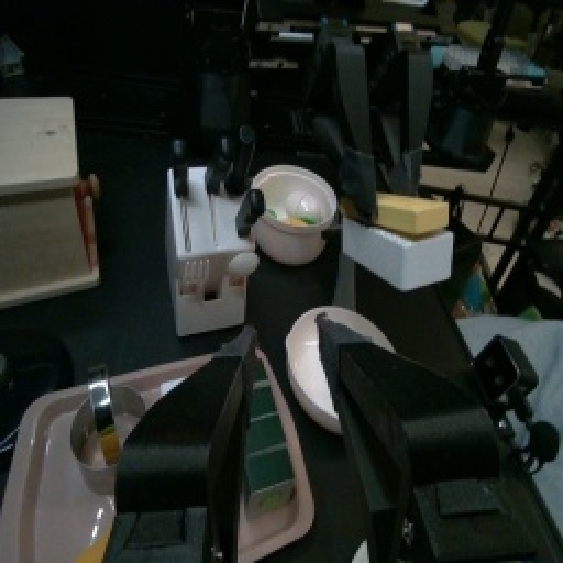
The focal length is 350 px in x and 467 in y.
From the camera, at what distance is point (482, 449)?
72 mm

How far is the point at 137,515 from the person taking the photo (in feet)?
0.223
